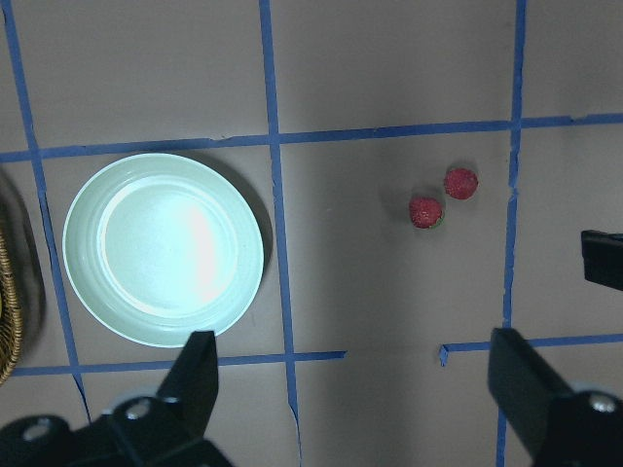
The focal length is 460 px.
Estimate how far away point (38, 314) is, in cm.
49.2
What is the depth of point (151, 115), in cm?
44.5
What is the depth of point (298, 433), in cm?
53.0
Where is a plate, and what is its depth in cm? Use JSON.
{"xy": [163, 252], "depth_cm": 47.2}
